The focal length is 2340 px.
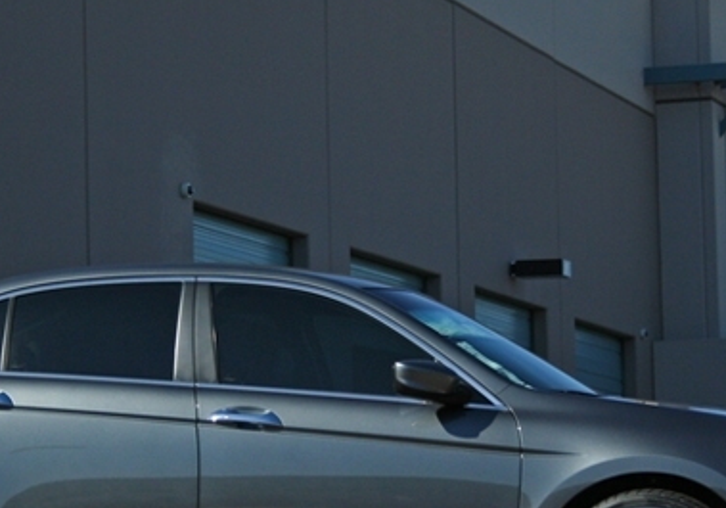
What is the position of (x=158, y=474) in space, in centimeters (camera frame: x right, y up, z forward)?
(-76, -81, 862)

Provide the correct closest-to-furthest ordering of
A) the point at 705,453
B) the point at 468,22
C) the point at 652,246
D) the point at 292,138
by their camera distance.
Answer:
the point at 705,453 → the point at 292,138 → the point at 468,22 → the point at 652,246

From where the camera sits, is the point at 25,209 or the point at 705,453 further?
the point at 25,209

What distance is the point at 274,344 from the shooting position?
28.9 feet

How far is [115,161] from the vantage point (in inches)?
918

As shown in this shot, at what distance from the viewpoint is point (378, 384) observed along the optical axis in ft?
28.3

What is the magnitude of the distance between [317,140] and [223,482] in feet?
62.2

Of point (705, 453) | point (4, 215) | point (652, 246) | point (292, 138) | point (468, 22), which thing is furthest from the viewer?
point (652, 246)

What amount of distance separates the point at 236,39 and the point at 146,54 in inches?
78.8

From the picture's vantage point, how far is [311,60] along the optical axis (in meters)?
27.5

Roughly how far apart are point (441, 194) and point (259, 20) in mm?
5160

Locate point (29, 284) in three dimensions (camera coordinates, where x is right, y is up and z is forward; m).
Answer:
(-1.32, -0.12, 9.21)

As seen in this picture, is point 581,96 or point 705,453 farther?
point 581,96

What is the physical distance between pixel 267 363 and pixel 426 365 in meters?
0.70

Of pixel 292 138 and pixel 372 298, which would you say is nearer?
pixel 372 298

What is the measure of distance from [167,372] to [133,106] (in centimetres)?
1508

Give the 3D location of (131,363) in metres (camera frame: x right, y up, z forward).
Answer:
(-0.89, -0.42, 8.91)

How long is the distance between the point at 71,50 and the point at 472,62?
10.5 m

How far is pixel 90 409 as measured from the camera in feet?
28.6

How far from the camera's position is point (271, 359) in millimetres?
8784

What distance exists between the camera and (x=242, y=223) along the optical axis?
85.7 feet

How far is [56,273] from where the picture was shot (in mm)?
9209

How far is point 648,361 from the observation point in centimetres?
3855
